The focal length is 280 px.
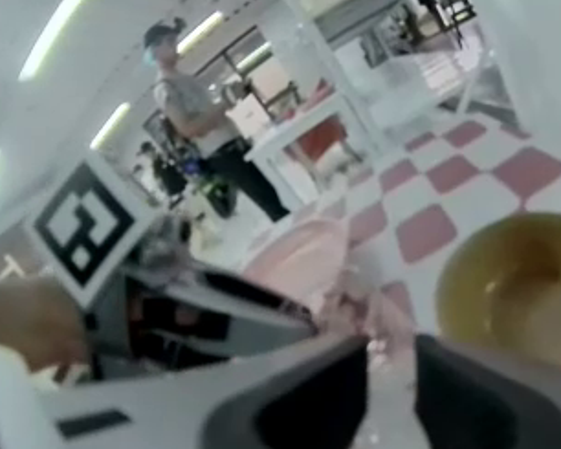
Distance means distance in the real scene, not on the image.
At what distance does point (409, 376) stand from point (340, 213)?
317mm

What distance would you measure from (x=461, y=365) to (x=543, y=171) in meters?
0.27

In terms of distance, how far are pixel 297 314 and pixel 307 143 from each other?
7.475 ft

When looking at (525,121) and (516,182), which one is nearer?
(516,182)

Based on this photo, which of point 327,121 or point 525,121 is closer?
point 525,121

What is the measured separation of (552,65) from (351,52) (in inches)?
197.17

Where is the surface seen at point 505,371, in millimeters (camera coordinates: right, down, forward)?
(57, 43, 53)

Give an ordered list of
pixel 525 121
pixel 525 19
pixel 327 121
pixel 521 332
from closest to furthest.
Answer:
pixel 521 332
pixel 525 19
pixel 525 121
pixel 327 121

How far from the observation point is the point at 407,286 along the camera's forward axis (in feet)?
0.80

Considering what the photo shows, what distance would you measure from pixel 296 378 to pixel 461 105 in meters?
0.91

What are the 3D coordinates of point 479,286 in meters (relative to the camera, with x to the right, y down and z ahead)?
(0.137, 0.049, 0.158)

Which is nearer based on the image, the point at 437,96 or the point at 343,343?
the point at 343,343

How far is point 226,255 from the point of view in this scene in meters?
3.26

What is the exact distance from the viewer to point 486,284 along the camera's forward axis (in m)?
0.16

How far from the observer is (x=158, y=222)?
201 millimetres

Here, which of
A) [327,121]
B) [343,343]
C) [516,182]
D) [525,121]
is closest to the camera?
[343,343]

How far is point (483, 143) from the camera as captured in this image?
0.993ft

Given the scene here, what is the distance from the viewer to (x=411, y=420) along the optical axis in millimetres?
155

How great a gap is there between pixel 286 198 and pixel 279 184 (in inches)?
3.51

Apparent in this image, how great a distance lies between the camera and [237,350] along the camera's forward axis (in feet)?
0.59

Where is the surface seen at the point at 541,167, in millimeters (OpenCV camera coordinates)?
(266, -59, 195)

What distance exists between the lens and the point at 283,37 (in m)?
4.62

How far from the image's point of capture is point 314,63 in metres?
4.72
